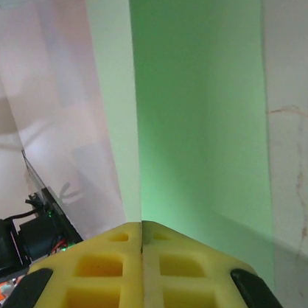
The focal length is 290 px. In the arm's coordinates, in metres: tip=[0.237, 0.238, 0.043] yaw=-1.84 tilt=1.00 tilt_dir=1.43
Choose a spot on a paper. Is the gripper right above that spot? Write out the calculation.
Paper: at (198, 89)
Going straight down, the gripper lands at: (214, 197)
Gap right in the picture ≈ -0.014 m
Gap up in the picture ≈ 0.040 m
Picture right, in the arm's axes = (cos(yaw), sin(yaw)) = (cos(-1.84), sin(-1.84)) = (-0.266, -0.964)
Picture up, in the arm's axes = (-sin(yaw), cos(yaw)) = (0.964, -0.266)
Move = gap right × picture right + gap up × picture up = -0.014 × (-0.266, -0.964) + 0.040 × (0.964, -0.266) = (0.042, 0.003) m
Goal = tip + move = (0.237, 0.238) + (0.042, 0.003) = (0.279, 0.241) m
Distance to move = √(0.042² + 0.003²) = 0.042 m
Lined up (within 0.02 m)? 0.042 ≥ 0.02, so no
